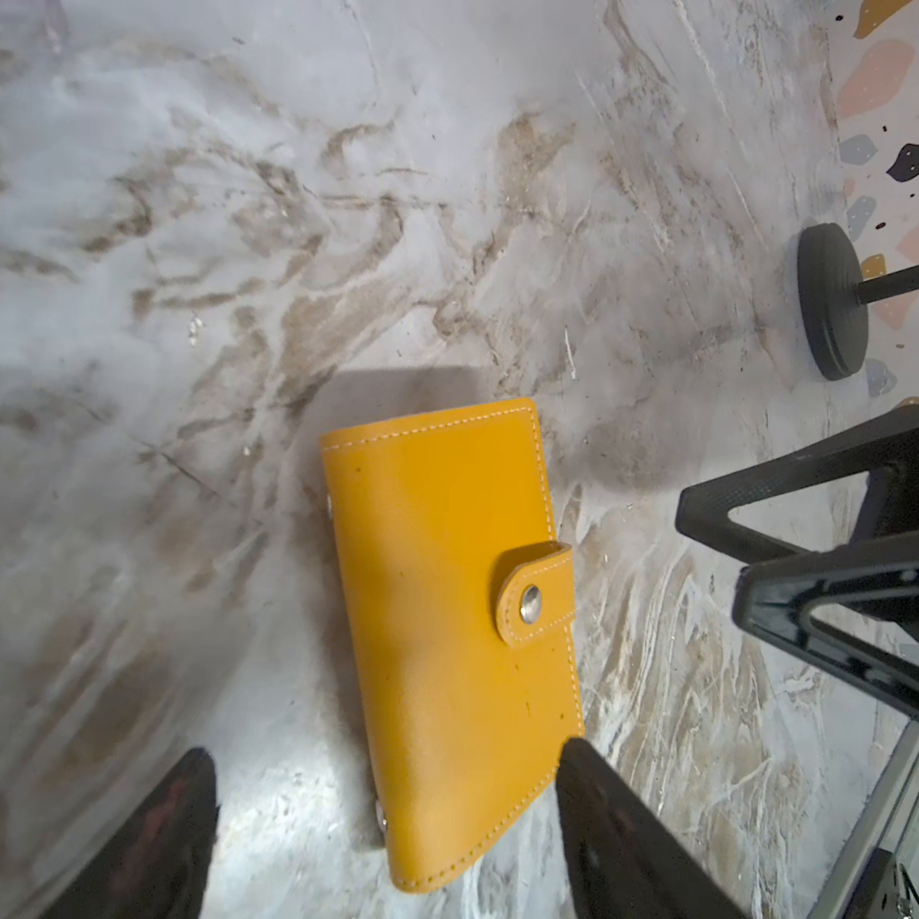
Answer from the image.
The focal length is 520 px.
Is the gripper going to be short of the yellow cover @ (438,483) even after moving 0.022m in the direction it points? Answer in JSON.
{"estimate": true}

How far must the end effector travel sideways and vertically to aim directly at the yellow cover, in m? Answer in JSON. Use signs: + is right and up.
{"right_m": 0.014, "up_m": 0.031}

